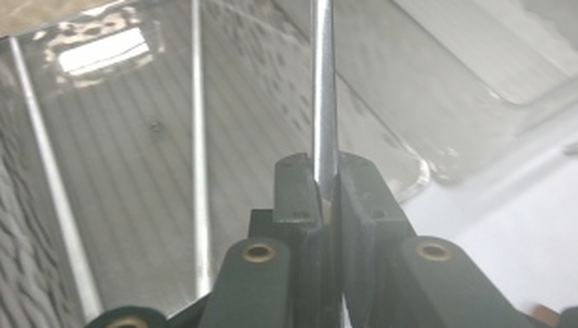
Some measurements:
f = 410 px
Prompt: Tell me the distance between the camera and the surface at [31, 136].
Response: 24.3 cm

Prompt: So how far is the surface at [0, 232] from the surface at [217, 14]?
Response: 20.4 cm

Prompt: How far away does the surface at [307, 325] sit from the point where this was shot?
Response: 7.8 cm

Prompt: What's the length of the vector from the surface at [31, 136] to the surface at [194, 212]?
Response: 11.3 cm

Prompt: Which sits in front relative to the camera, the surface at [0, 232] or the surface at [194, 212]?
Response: the surface at [0, 232]

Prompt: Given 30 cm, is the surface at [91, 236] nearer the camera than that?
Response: yes

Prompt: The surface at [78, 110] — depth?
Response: 25.5 cm

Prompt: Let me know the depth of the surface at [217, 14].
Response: 29.5 cm

